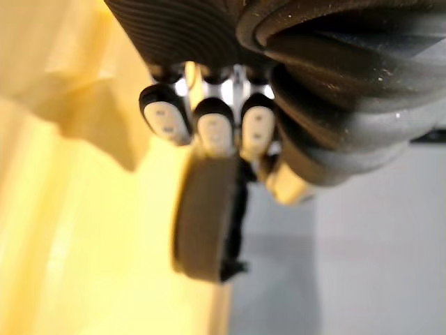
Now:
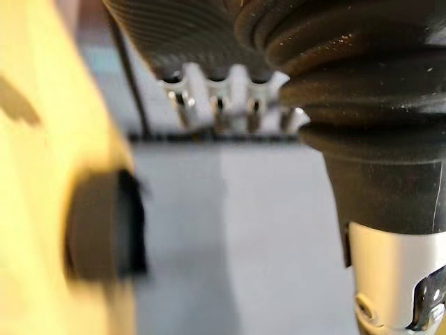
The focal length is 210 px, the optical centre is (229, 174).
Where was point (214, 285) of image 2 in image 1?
[303, 284]
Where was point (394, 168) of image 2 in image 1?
on the gripper
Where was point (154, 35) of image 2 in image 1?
on the gripper
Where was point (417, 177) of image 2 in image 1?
on the gripper
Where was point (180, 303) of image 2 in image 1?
[267, 292]
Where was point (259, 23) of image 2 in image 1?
on the gripper
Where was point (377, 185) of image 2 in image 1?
on the gripper
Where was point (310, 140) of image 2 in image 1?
on the gripper
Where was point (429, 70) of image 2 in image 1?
on the gripper
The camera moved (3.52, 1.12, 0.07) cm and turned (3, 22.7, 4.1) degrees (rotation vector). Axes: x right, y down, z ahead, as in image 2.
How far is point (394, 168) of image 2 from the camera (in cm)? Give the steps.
Same point in image 1: it moves with the camera, so can't triangulate
Depth ~ 7.0 cm
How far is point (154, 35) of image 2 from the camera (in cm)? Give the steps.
Same point in image 1: it moves with the camera, so can't triangulate
Depth ~ 7.0 cm
